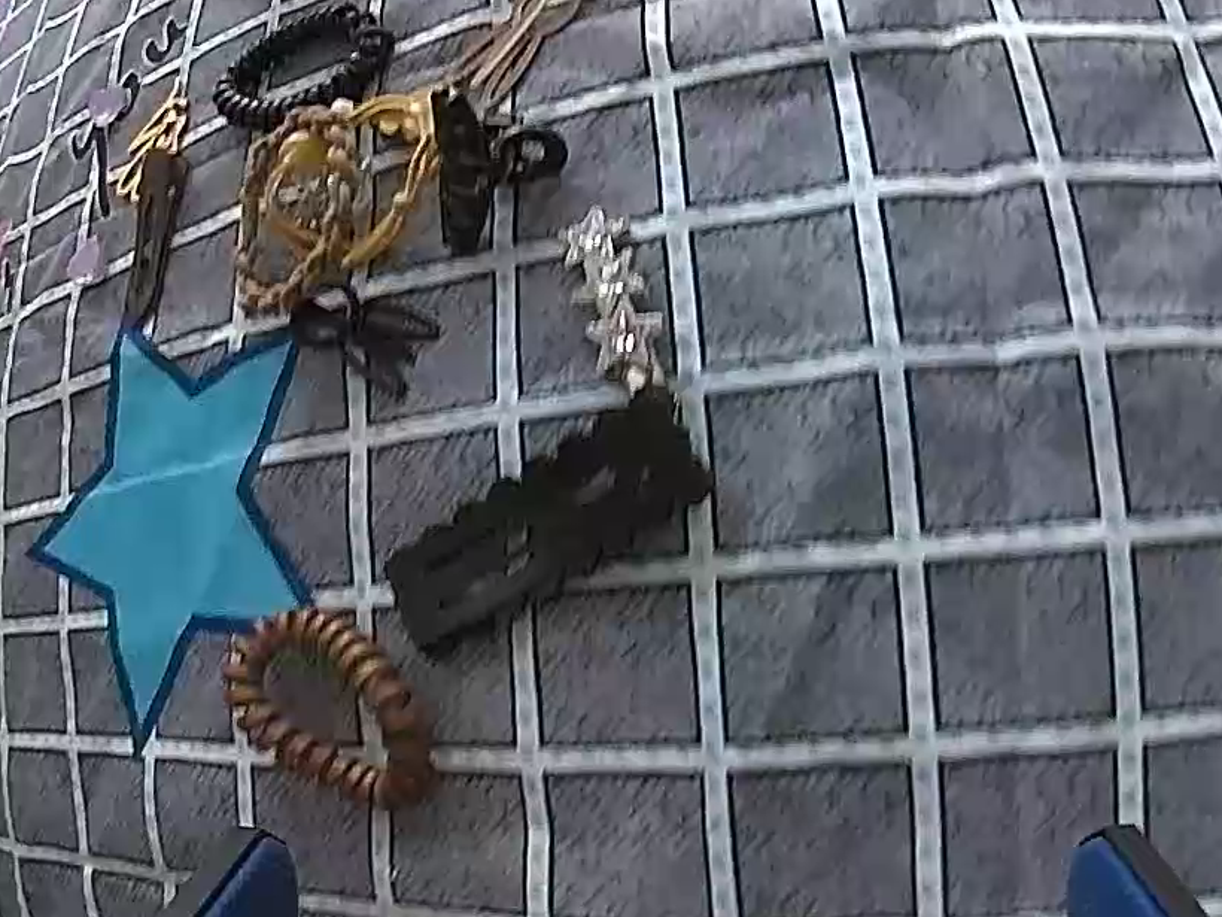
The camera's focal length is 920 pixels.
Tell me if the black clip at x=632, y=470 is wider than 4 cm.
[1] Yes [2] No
2
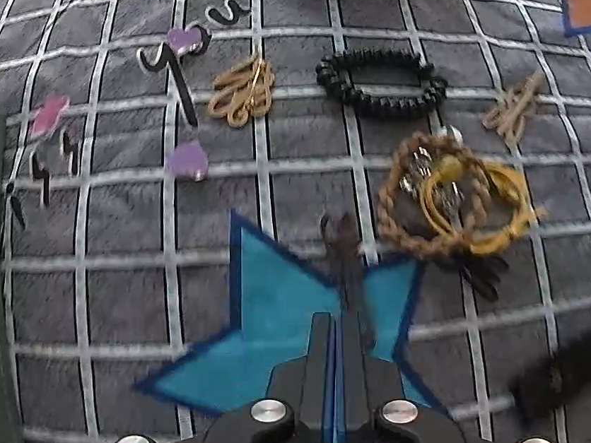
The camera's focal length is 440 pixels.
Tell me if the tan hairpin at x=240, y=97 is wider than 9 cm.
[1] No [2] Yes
1
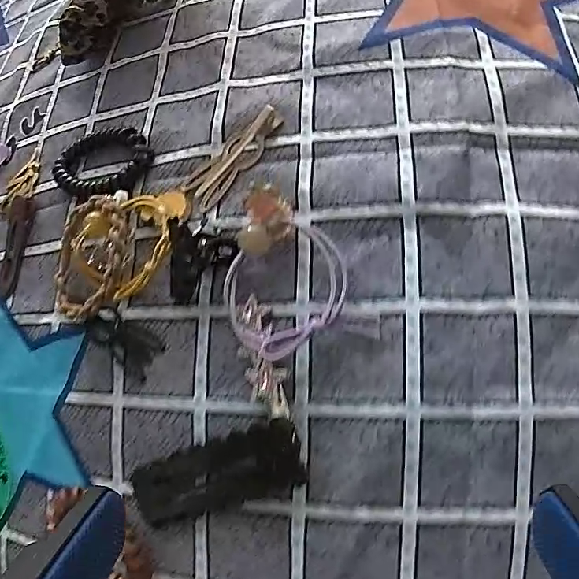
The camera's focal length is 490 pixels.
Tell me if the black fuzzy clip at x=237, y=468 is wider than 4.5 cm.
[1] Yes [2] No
2
